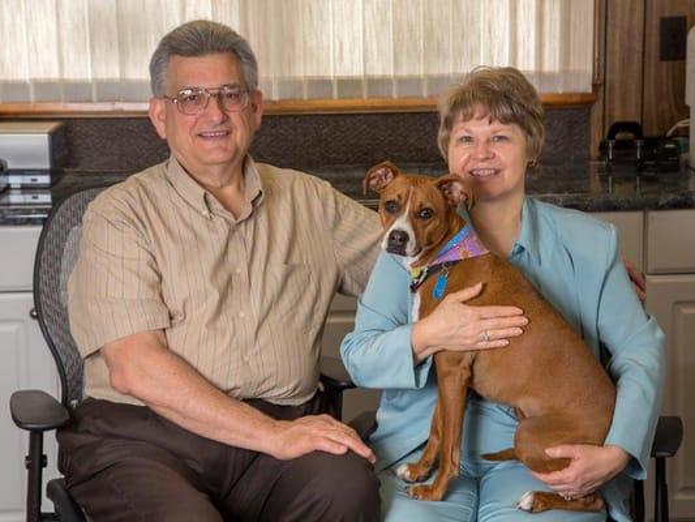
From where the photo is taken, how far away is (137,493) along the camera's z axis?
2.18 metres

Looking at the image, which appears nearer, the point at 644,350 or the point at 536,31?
the point at 644,350

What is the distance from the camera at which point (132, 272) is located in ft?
7.68

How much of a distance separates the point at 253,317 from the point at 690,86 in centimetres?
162

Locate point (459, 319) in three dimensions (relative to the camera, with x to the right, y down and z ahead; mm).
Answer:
(184, 95, 2180)

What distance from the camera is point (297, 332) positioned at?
8.00ft

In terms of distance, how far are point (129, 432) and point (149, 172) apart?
0.49m

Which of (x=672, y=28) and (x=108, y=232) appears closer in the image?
(x=108, y=232)

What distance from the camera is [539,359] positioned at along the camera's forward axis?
220 cm

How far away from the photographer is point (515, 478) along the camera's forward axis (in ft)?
7.27

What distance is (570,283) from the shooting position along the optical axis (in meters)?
2.32

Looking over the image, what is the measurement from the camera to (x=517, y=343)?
87.0 inches

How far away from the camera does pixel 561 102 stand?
3653 mm

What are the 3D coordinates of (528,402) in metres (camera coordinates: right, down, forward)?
(0.30, 0.23, 2.20)

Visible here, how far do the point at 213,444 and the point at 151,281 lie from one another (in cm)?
31

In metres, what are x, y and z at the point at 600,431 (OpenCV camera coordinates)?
(0.41, 0.28, 2.16)

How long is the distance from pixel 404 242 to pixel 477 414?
35cm

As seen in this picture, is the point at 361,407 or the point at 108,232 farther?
the point at 361,407

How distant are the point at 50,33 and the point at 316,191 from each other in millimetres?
1279

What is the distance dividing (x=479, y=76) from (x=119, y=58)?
1511mm

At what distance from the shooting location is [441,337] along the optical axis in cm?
219
